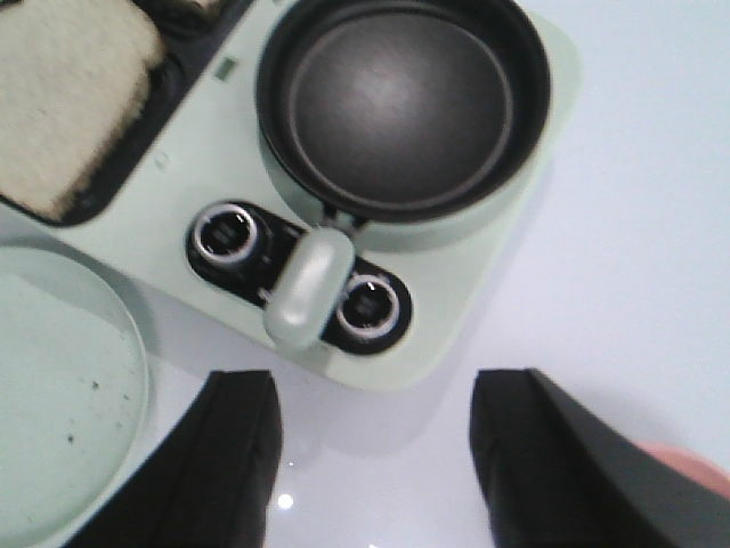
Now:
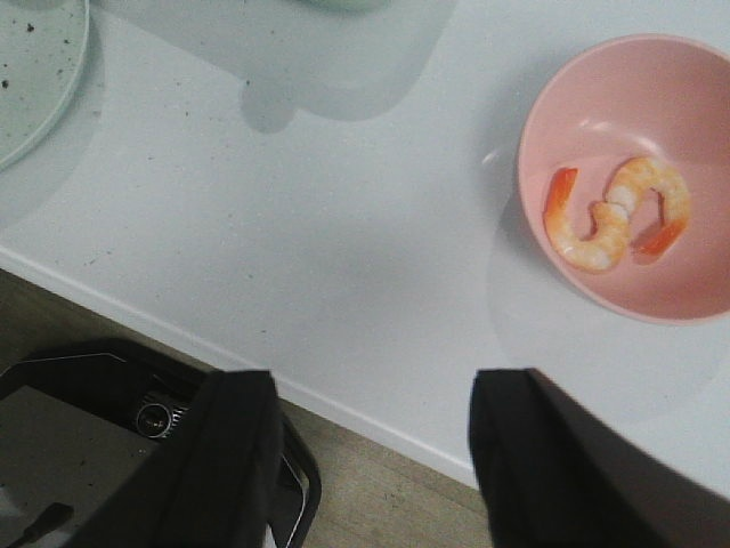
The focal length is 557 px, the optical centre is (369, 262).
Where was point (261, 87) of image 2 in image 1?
[295, 427]
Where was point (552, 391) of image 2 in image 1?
on the gripper
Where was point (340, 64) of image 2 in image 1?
[365, 402]
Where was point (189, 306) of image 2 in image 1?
out of view
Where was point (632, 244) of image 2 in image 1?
out of view
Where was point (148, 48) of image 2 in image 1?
hidden
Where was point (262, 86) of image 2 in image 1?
[296, 426]
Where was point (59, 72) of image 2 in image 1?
[119, 426]
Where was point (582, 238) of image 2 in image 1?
out of view
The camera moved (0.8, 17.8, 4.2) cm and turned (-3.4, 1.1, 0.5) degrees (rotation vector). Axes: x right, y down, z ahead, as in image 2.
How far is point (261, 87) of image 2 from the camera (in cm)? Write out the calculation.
Same point in image 1: (295, 427)
Lens distortion: small
With the camera's turn undone = (295, 427) rotated by (3.4, -1.1, -0.5) degrees = (287, 393)
Disparity in y = 393 - 87 = 306 px
Pixels from centre = 393 - 262 = 131 px
Depth = (focal length · move down - pixels from centre · move ahead) / disparity = (557 · 17.8 - 131 · 4.2) / 306 = (9914.6 - 550.2) / 306 = 9364.4 / 306 = 30.6 cm
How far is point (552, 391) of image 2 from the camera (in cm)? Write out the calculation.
Same point in image 1: it moves with the camera, so can't triangulate
Depth ≈ 9.7 cm
